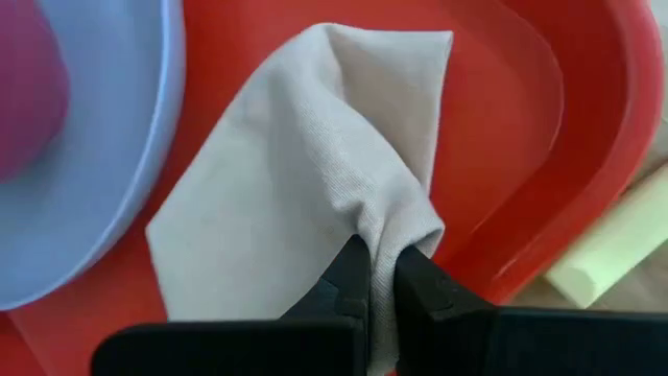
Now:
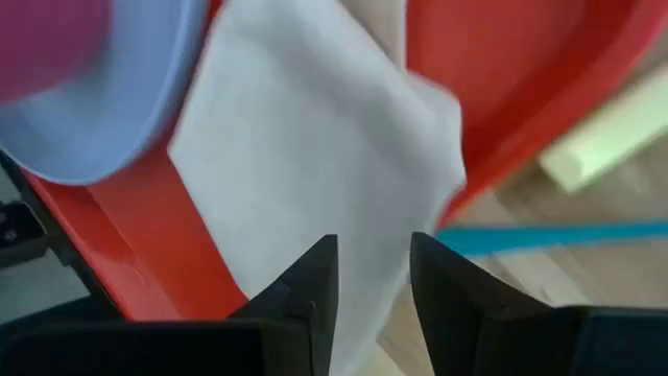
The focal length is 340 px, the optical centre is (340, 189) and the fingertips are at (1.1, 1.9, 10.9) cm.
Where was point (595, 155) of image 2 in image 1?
[601, 269]
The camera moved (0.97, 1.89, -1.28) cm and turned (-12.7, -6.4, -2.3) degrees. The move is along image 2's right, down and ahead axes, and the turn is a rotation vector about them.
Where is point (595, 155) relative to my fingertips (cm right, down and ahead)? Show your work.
In image 1: (601, 269)
Lens distortion: small
Without the rotation = (601, 269) rotated by (12.7, 6.4, 2.3) degrees = (655, 208)
Disparity in x = 655 - 595 = 60 px
Pixels from centre = 655 - 340 = 315 px
Depth = (focal length * move right - pixels from centre * move ahead) / disparity = (340 * 0.97 - 315 * (-1.28)) / 60 = (329.8 - (-403.2)) / 60 = 733 / 60 = 12.2 cm
Right of the camera ~ 9.3 cm
Down from the camera ~ -1.3 cm
From the fingertips = (right, down, depth) - fingertips = (9.3, -1.3, 12.2) - (1.1, 1.9, 10.9) = (8.2, -3.2, 1.3) cm
Between the fingers? no
